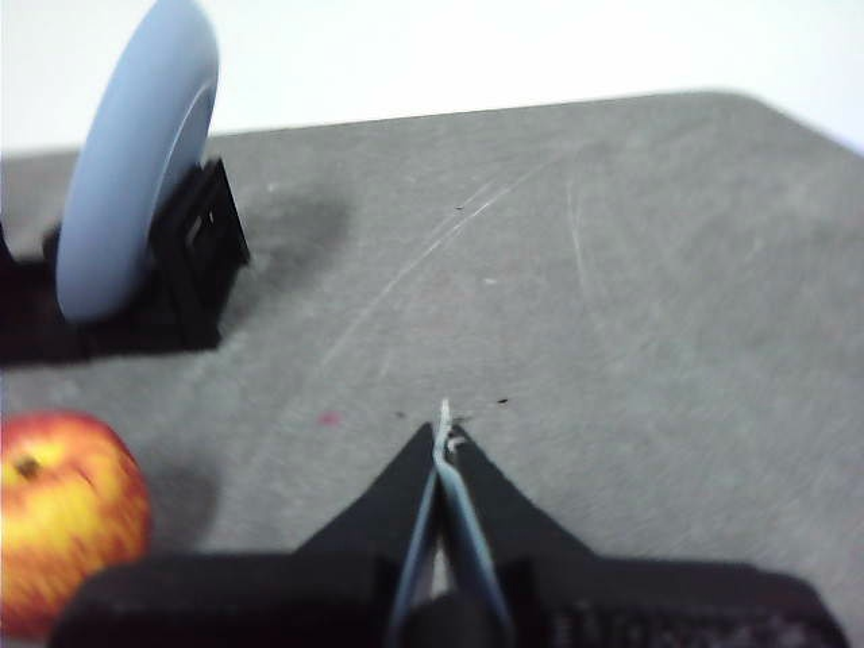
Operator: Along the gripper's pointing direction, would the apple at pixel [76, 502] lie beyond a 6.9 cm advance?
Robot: No
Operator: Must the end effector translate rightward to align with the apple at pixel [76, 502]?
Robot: No
